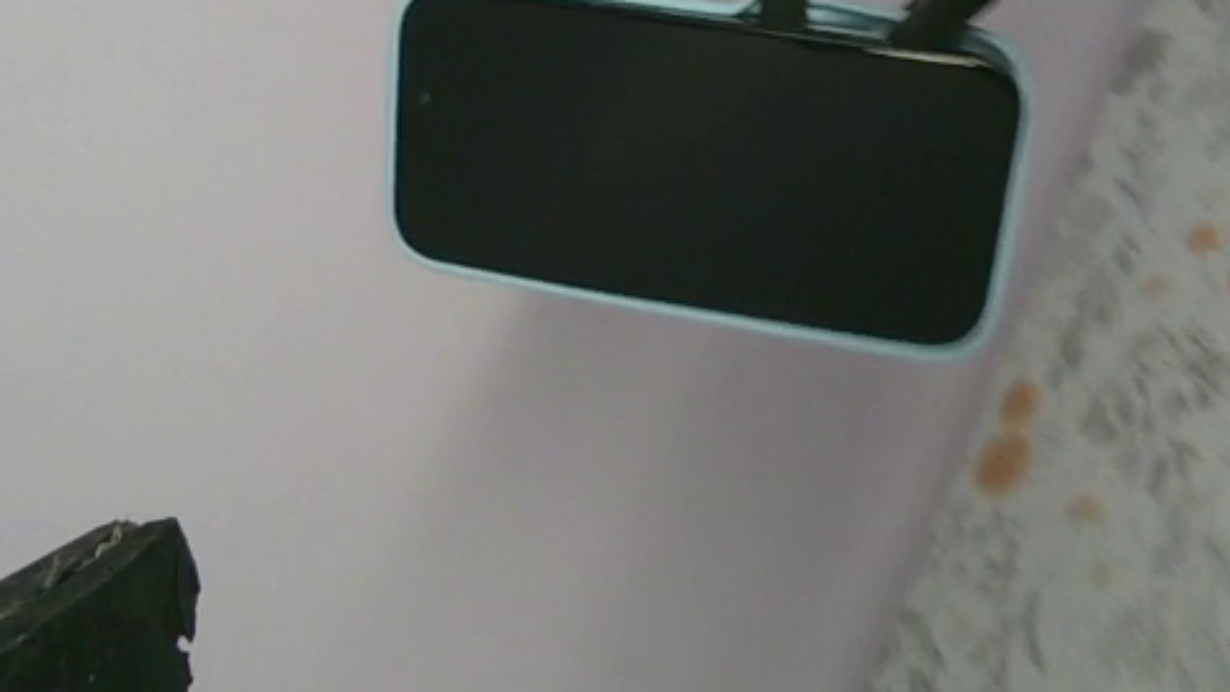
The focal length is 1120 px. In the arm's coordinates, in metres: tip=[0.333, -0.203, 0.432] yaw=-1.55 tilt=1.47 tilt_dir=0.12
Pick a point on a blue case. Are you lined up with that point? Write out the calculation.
Blue case: pixel (835, 16)
Spot straight below the gripper: below the picture
Offset right in the picture ≈ -0.001 m
Offset up in the picture ≈ 0.178 m
Picture right, in the arm's axes = (cos(yaw), sin(yaw)) = (cos(-1.55), sin(-1.55)) = (0.021, -1.000)
Picture up, in the arm's axes = (-sin(yaw), cos(yaw)) = (1.000, 0.021)
Move = offset right * picture right + offset up * picture up = -0.001 * (0.021, -1.000) + 0.178 * (1.000, 0.021) = (0.178, 0.005) m
Goal = tip + move = (0.333, -0.203) + (0.178, 0.005) = (0.511, -0.198) m
Distance to move = sqrt(0.178^2 + 0.005^2) = 0.178 m
Lined up (within 0.02 m)? 0.178 >= 0.02, so no
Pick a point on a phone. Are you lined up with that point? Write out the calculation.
Phone: pixel (667, 158)
Spot straight below the gripper: below the picture
Offset right in the picture ≈ -0.048 m
Offset up in the picture ≈ 0.160 m
Picture right, in the arm's axes = (cos(yaw), sin(yaw)) = (cos(-1.55), sin(-1.55)) = (0.021, -1.000)
Picture up, in the arm's axes = (-sin(yaw), cos(yaw)) = (1.000, 0.021)
Move = offset right * picture right + offset up * picture up = -0.048 * (0.021, -1.000) + 0.160 * (1.000, 0.021) = (0.159, 0.051) m
Goal = tip + move = (0.333, -0.203) + (0.159, 0.051) = (0.492, -0.152) m
Distance to move = sqrt(0.159^2 + 0.051^2) = 0.167 m
Lined up (within 0.02 m)? 0.167 >= 0.02, so no
